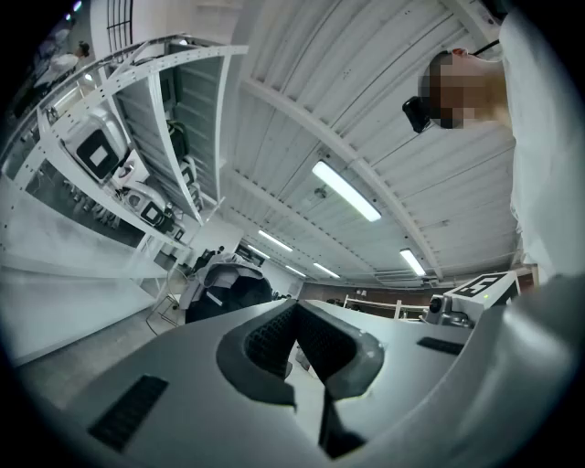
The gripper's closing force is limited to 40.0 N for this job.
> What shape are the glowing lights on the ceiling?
Long, thin rectangles
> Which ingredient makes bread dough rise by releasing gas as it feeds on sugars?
Yeast
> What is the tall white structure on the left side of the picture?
It is a metal shelving rack with things stored on it.
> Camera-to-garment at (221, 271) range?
0.45 m
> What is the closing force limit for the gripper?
40.0 N
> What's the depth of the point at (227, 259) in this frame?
0.47 m
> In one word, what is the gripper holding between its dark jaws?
Nothing
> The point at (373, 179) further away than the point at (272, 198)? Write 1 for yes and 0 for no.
0
